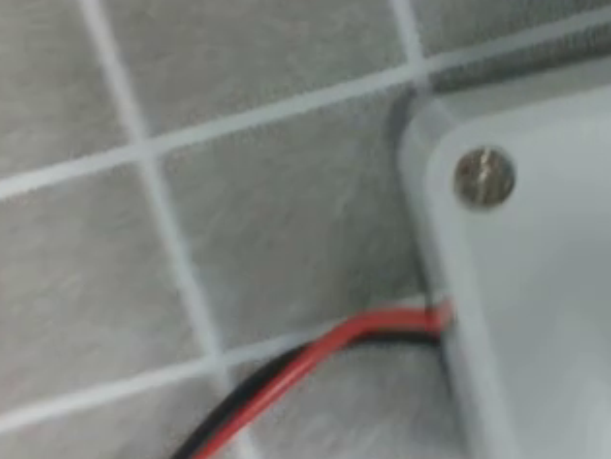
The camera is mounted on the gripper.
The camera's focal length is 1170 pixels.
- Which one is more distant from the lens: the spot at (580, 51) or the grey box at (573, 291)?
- the spot at (580, 51)
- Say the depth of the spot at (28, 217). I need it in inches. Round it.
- 8 inches
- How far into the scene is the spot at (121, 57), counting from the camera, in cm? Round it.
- 19 centimetres
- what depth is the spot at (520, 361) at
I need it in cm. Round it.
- 14 centimetres
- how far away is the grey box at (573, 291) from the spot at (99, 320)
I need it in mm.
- 95 millimetres
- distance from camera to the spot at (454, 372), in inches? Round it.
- 8 inches
